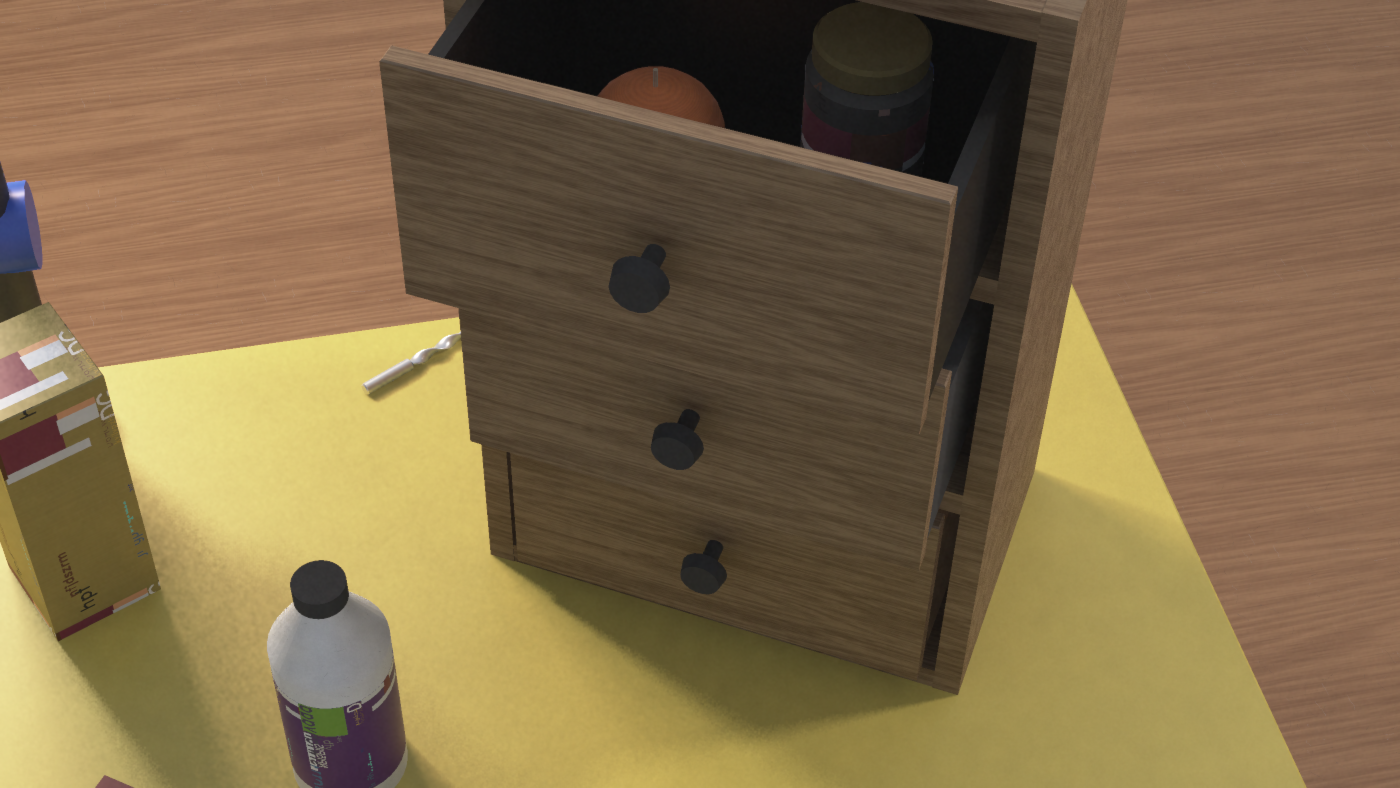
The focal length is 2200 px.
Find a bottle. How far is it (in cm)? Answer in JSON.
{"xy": [337, 684], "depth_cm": 119.6}
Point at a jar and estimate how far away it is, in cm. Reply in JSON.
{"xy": [869, 87], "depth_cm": 104.7}
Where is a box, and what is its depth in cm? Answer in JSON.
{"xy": [65, 480], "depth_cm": 127.6}
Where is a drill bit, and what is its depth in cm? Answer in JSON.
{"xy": [408, 364], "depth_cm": 151.3}
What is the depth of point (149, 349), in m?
2.457
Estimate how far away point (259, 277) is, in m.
2.537
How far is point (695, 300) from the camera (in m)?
1.008
